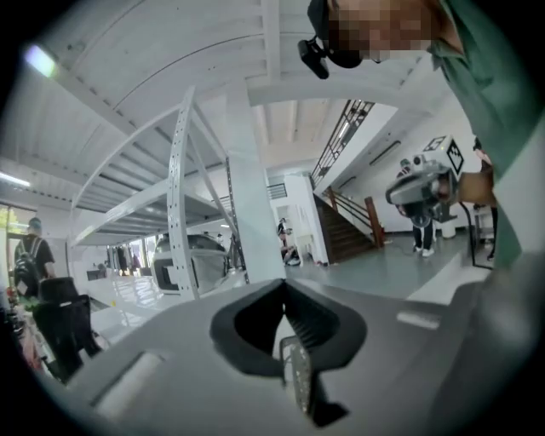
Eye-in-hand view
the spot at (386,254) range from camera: 2.25m.
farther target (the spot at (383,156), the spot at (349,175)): The spot at (349,175).
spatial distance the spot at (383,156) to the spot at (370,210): 1.61m.
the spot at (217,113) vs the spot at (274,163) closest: The spot at (217,113).
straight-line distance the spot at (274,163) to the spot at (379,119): 4.66m.
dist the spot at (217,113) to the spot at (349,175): 5.05m.
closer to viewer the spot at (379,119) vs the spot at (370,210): The spot at (379,119).
